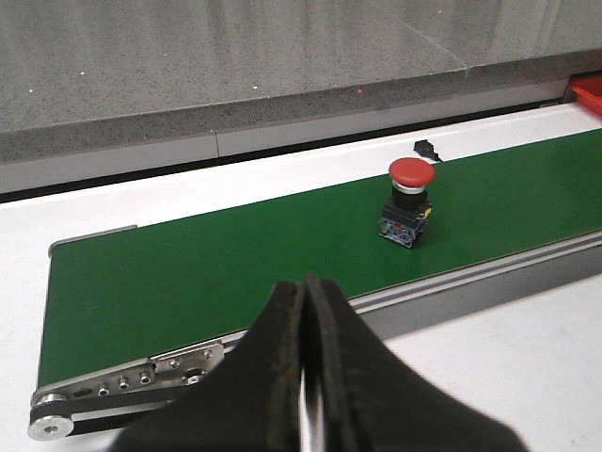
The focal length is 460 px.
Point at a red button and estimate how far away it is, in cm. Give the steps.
Position in the image: (410, 171)
Edge pixels: (389, 172), (434, 172)
Size in pixels = 434 - 389 = 45 px
Physical size ≈ 3.6 cm
Depth = focal length × physical size / size in pixels = 460 × 3.6 / 45 = 36.8 cm
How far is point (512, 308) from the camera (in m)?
0.455
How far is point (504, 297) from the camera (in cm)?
45.5
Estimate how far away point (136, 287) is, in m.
0.394
